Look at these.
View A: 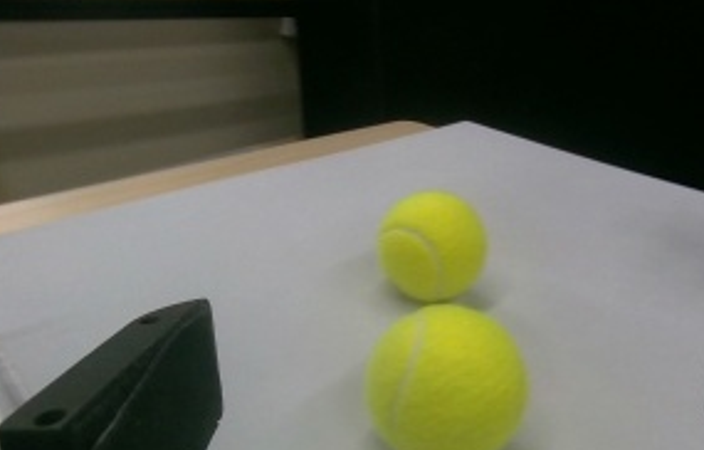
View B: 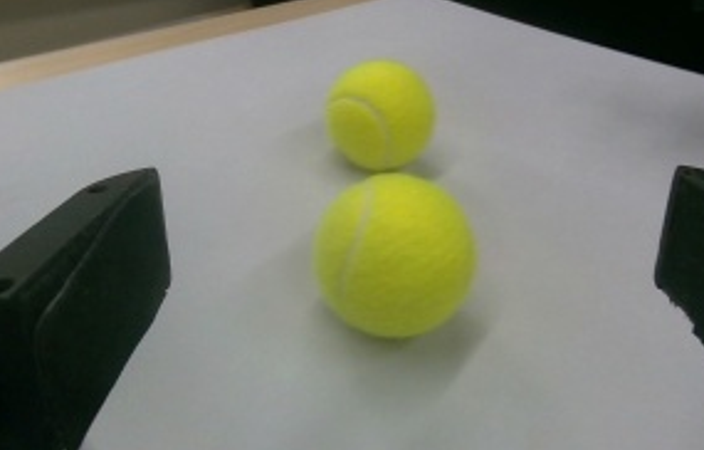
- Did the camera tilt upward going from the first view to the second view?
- no
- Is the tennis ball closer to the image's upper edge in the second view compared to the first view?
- yes
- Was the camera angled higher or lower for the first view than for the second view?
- higher
